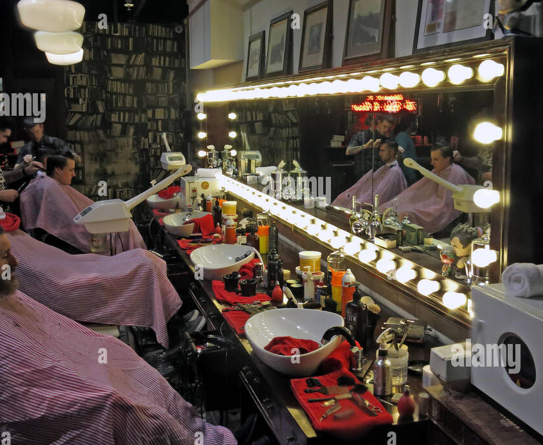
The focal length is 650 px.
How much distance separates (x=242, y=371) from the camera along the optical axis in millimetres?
2748

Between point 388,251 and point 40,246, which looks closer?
point 388,251

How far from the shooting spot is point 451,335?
2.46 metres

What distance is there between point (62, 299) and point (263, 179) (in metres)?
1.70

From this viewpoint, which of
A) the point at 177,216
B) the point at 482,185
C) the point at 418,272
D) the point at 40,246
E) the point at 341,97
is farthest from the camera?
the point at 177,216

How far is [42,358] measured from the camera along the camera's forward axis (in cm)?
241

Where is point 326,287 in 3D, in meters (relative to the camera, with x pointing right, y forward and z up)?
(0.27, 3.18, -0.32)

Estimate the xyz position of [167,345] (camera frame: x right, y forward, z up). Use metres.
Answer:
(-0.65, 4.14, -0.77)

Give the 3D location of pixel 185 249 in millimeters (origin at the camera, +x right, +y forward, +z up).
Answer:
(-591, 4511, -188)

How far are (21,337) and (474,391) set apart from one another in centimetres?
164

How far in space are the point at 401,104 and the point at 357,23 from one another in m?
0.74

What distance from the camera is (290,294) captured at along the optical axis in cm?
319

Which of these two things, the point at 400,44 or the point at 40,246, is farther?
the point at 40,246

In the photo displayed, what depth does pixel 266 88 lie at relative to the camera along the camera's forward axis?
4.60 metres

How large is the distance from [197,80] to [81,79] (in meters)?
1.60

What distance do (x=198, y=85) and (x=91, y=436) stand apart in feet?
23.1

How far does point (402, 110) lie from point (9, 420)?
1906 mm

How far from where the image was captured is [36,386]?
2.31 meters

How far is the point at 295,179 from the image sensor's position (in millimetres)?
4250

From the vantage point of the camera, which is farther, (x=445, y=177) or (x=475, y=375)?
(x=445, y=177)

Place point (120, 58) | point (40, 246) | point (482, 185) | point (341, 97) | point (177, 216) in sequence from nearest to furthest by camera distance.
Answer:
point (482, 185) < point (341, 97) < point (40, 246) < point (177, 216) < point (120, 58)

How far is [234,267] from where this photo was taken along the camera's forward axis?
3.62m

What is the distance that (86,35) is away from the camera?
29.4 feet
